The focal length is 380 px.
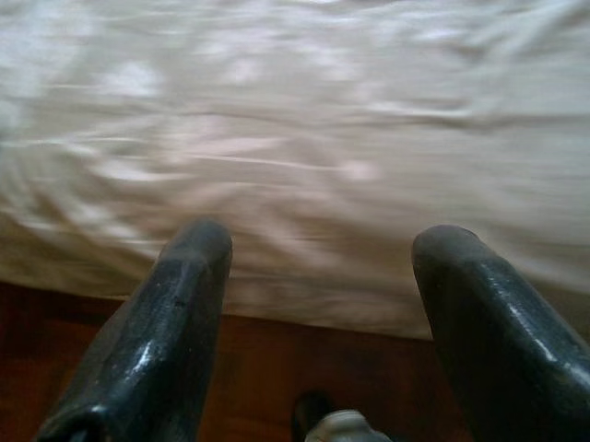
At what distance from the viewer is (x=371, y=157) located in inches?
12.20

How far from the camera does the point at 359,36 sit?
1.146 ft

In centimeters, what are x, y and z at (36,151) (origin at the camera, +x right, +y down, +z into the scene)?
(-22.9, -6.2, 32.9)

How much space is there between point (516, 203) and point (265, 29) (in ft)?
0.905

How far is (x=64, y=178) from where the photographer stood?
325mm

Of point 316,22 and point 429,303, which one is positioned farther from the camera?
point 316,22

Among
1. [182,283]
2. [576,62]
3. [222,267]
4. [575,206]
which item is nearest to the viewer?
[182,283]

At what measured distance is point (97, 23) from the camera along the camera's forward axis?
0.366m

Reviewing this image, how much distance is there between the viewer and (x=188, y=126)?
32.8 centimetres

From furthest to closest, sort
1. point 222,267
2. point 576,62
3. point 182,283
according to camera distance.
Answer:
point 576,62 → point 222,267 → point 182,283

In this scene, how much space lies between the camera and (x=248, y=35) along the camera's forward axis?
0.355 meters

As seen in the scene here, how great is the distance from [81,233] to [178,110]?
140mm

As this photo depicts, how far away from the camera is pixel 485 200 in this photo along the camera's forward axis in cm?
29.4

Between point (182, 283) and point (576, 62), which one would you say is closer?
point (182, 283)

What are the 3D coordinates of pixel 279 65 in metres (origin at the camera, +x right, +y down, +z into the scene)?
(-0.013, -0.144, 0.343)

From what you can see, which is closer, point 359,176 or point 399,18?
point 359,176

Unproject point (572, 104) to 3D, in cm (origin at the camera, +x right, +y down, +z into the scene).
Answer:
(24.2, -10.1, 31.5)

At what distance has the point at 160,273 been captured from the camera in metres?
0.070

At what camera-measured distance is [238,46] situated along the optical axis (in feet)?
1.154

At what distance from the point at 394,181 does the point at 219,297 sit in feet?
0.798

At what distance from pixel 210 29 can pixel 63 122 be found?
6.42 inches

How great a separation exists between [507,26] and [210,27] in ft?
0.931
